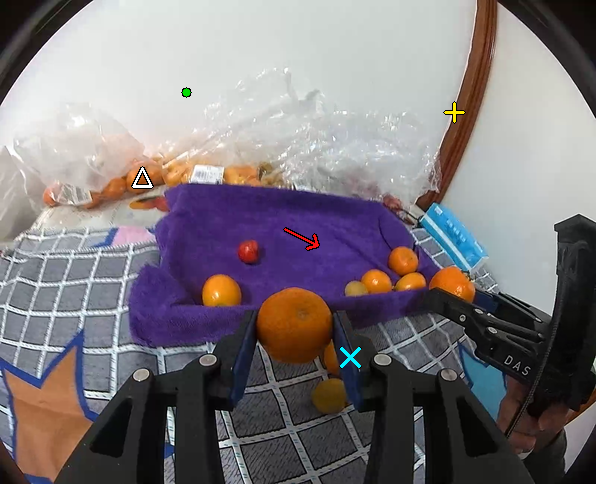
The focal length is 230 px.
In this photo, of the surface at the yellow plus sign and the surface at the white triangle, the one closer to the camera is the surface at the white triangle.
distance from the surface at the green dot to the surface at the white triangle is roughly 17.2 cm
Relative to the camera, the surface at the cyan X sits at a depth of 8.0 cm.
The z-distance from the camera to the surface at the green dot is 29.4 cm.
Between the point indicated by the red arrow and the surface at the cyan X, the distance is 22.5 cm.
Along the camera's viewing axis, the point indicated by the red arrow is 29.8 cm out.
